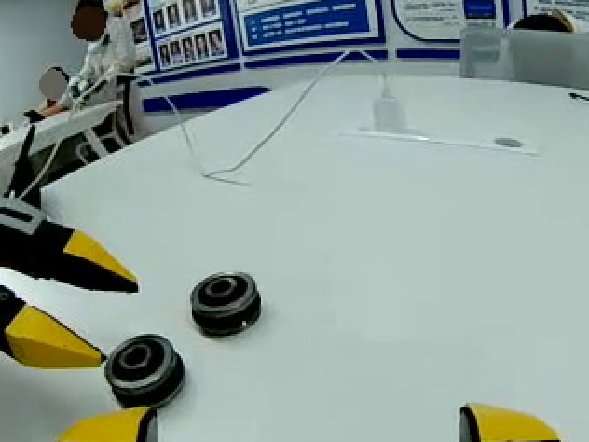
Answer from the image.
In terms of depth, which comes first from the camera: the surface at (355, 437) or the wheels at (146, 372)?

The surface at (355, 437) is the nearer one.

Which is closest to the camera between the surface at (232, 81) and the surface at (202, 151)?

The surface at (202, 151) is the nearer one.

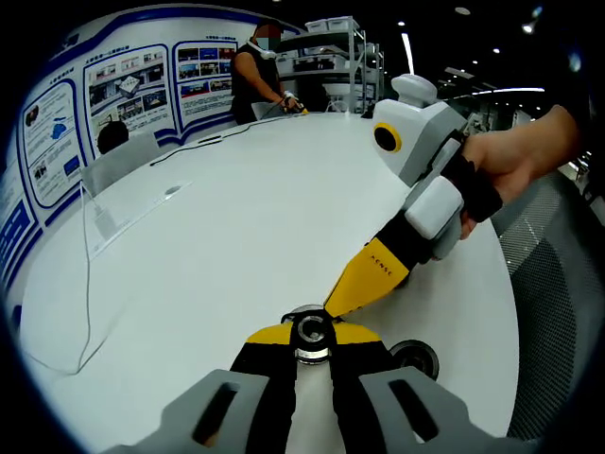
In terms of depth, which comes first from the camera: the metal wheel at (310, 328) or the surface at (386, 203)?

The metal wheel at (310, 328) is the nearer one.

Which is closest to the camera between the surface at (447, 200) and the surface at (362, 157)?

The surface at (447, 200) is the nearer one.

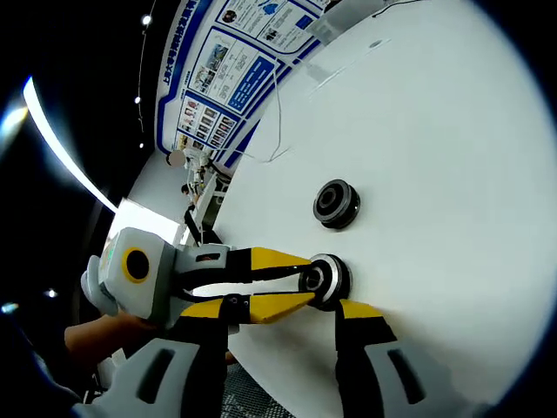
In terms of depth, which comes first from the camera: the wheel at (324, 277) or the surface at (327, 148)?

The wheel at (324, 277) is the nearer one.

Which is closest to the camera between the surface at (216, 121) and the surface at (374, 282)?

The surface at (374, 282) is the nearer one.

